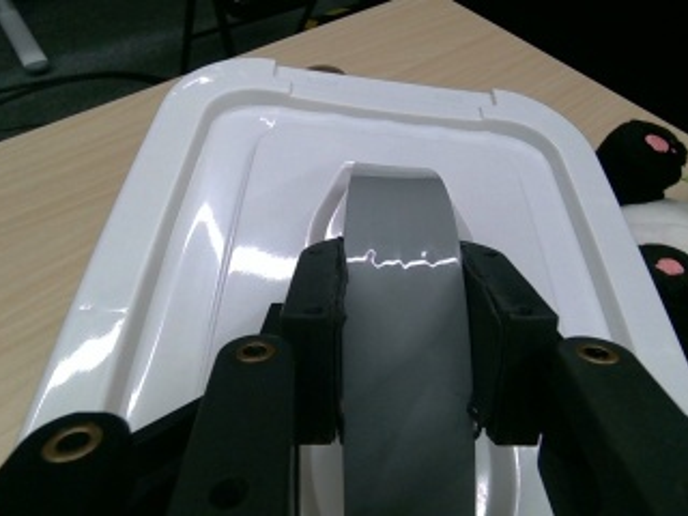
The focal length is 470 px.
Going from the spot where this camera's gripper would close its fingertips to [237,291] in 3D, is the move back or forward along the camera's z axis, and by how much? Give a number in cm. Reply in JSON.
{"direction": "forward", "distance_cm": 3.3}

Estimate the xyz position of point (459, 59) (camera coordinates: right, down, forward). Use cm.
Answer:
(13.0, -22.5, 52.1)

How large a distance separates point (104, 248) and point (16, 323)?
9.24 inches

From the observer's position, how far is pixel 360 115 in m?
0.192

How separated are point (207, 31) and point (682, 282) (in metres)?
1.571

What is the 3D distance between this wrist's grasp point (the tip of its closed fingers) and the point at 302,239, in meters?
0.060

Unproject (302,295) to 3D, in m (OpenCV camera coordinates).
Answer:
(-0.007, 0.007, 0.082)

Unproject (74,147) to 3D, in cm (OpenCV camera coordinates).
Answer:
(-23.2, -9.5, 40.7)

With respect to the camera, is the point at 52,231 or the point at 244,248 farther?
the point at 52,231

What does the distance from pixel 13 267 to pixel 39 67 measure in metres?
1.477

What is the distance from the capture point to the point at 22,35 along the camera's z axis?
5.043 feet

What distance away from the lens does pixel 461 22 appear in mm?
569

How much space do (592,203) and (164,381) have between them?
159mm

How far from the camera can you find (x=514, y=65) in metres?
0.520

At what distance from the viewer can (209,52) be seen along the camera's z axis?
1515 millimetres

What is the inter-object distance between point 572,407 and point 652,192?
10.33 inches

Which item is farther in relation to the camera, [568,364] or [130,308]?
[130,308]

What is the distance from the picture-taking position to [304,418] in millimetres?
78

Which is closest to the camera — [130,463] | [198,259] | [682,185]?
[130,463]

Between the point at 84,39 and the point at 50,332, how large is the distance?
1676 mm

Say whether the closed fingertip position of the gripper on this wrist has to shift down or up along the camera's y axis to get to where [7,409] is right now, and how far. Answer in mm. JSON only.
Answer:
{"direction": "down", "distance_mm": 81}

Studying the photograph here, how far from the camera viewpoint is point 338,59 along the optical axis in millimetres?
509

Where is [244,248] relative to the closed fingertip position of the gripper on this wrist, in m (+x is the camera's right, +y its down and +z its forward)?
(-0.047, -0.011, 0.046)

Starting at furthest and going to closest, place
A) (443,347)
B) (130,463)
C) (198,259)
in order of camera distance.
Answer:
(198,259) > (443,347) > (130,463)

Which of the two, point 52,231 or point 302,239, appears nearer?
point 302,239

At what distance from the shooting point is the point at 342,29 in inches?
21.45

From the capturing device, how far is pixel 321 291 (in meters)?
0.083
